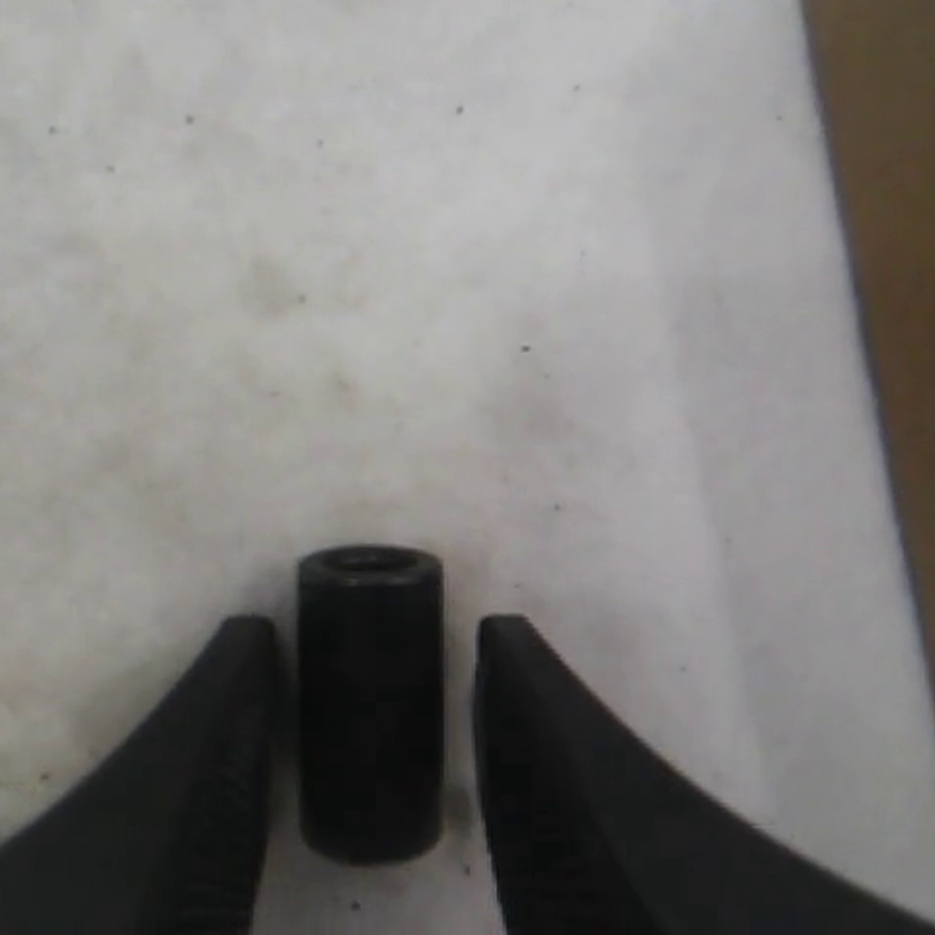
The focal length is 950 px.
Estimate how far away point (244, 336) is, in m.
0.111
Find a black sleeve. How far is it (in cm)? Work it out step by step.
Location: (373, 702)
Endpoints: (370, 546), (370, 863)
Size in pixels = 863 - 546 = 317 px
Actual size: about 3.5 cm
Depth = focal length * actual size / size in pixels = 950 * 3.5 / 317 = 10.5 cm
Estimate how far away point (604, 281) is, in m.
0.120
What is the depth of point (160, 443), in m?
0.110
